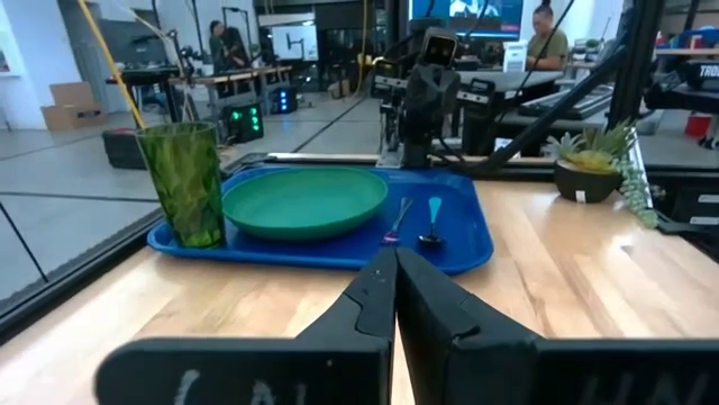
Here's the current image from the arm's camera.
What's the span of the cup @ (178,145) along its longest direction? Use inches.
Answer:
About 6.2 inches
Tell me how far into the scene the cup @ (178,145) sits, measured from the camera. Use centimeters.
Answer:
About 41.4 centimeters
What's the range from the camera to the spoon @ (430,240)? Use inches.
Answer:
About 18.5 inches
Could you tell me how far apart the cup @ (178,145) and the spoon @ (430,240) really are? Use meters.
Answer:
About 0.325 meters
